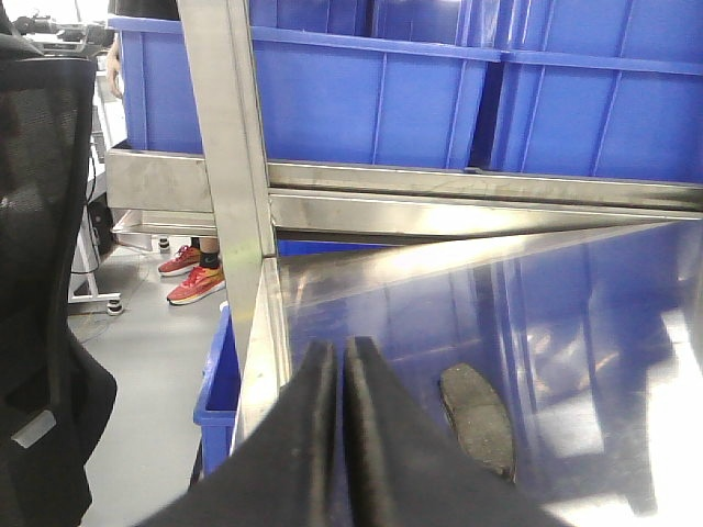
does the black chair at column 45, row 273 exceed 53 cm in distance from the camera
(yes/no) Yes.
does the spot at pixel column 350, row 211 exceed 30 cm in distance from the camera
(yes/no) Yes.
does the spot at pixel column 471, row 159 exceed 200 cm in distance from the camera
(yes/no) No.
